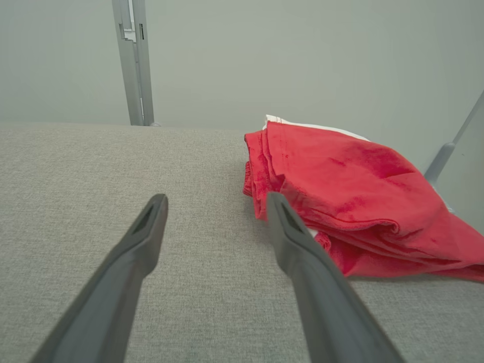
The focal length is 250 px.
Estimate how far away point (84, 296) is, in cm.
6.3
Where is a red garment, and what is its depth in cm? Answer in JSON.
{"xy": [359, 193], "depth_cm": 19.5}
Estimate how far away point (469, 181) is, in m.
0.862
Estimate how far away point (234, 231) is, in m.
0.232
